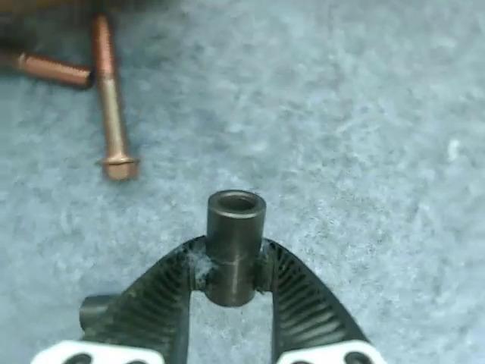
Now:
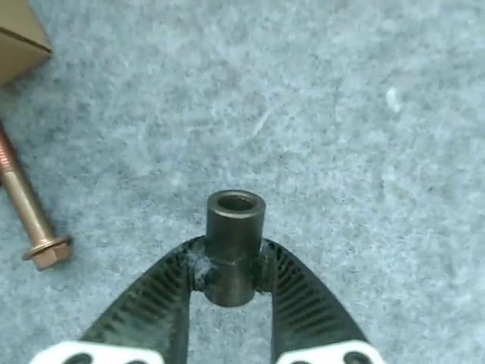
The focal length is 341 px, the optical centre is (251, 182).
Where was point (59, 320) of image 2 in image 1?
[100, 228]
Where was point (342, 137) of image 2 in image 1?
[403, 163]
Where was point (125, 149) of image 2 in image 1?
[222, 101]
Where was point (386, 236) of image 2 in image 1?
[401, 249]
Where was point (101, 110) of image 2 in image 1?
[214, 57]
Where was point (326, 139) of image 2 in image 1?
[389, 159]
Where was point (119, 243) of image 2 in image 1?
[182, 180]
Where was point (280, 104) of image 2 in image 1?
[365, 117]
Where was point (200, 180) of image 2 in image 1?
[275, 153]
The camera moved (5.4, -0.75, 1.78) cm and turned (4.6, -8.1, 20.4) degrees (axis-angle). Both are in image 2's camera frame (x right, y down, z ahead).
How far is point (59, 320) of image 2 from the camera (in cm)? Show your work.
Same point in image 1: (100, 228)
Lens distortion: small
With the camera's turn undone = (100, 228) rotated by (-4.6, 8.1, -20.4) degrees = (180, 293)
Parallax in x = 180 - 59 = 121 px
Pixels from centre = 180 - 251 = -71 px
Depth = (focal length · move right - pixels from centre · move ahead) / parallax = (341 · 5.4 - (-71) · 1.78) / 121 = (1841.4 - (-126.38)) / 121 = 1967.78 / 121 = 16.3 cm
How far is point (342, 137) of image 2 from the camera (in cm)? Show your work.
Same point in image 1: (403, 163)
Lens distortion: small
With the camera's turn undone = (403, 163) rotated by (-4.6, 8.1, -20.4) degrees = (450, 125)
Parallax in x = 450 - 342 = 108 px
Pixels from centre = 450 - 251 = 199 px
Depth = (focal length · move right - pixels from centre · move ahead) / parallax = (341 · 5.4 - 199 · 1.78) / 108 = (1841.4 - 354.22) / 108 = 1487.18 / 108 = 13.8 cm
